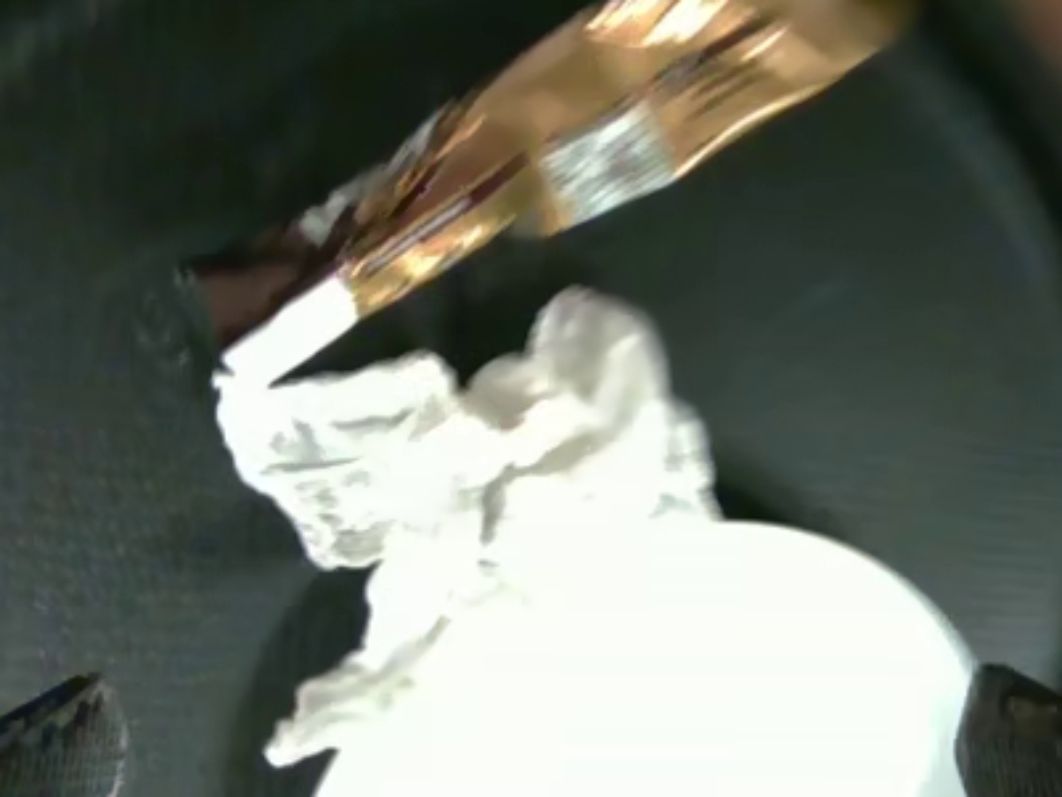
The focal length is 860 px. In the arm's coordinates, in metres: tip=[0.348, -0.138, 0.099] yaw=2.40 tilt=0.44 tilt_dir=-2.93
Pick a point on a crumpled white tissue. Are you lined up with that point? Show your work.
Crumpled white tissue: at (470, 464)
Spot straight below the gripper: (429, 526)
Gap right in the image ≈ 0.008 m
Gap up in the image ≈ 0.014 m
Image right, in the arm's axes = (cos(yaw), sin(yaw)) = (cos(2.40), sin(2.40)) = (-0.737, 0.675)
Image up, in the arm's axes = (-sin(yaw), cos(yaw)) = (-0.675, -0.737)
Move = gap right × image right + gap up × image up = 0.008 × (-0.737, 0.675) + 0.014 × (-0.675, -0.737) = (-0.015, -0.005) m
Target = tip + move = (0.348, -0.138) + (-0.015, -0.005) = (0.333, -0.143) m
Distance to move = √((-0.015)² + (-0.005)²) = 0.016 m
Lined up (within 0.02 m)? 0.016 < 0.02, so yes
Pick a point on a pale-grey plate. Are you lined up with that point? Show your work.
Pale-grey plate: at (626, 726)
Spot straight below the gripper: (429, 526)
Gap right in the image ≈ 0.049 m
Gap up in the image ≈ -0.054 m
Image right, in the arm's axes = (cos(yaw), sin(yaw)) = (cos(2.40), sin(2.40)) = (-0.737, 0.675)
Image up, in the arm's axes = (-sin(yaw), cos(yaw)) = (-0.675, -0.737)
Move = gap right × image right + gap up × image up = 0.049 × (-0.737, 0.675) + (-0.054) × (-0.675, -0.737) = (0.000, 0.073) m
Target = tip + move = (0.348, -0.138) + (0.000, 0.073) = (0.348, -0.065) m
Distance to move = √(0.000² + 0.073²) = 0.073 m
Lined up (within 0.02 m)? 0.073 ≥ 0.02, so no
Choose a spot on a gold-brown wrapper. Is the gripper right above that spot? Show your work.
Gold-brown wrapper: at (576, 131)
Spot straight below the gripper: (429, 526)
Gap right in the image ≈ 0.029 m
Gap up in the image ≈ 0.084 m
Image right, in the arm's axes = (cos(yaw), sin(yaw)) = (cos(2.40), sin(2.40)) = (-0.737, 0.675)
Image up, in the arm's axes = (-sin(yaw), cos(yaw)) = (-0.675, -0.737)
Move = gap right × image right + gap up × image up = 0.029 × (-0.737, 0.675) + 0.084 × (-0.675, -0.737) = (-0.078, -0.042) m
Target = tip + move = (0.348, -0.138) + (-0.078, -0.042) = (0.270, -0.180) m
Distance to move = √((-0.078)² + (-0.042)²) = 0.089 m
Lined up (within 0.02 m)? 0.089 ≥ 0.02, so no
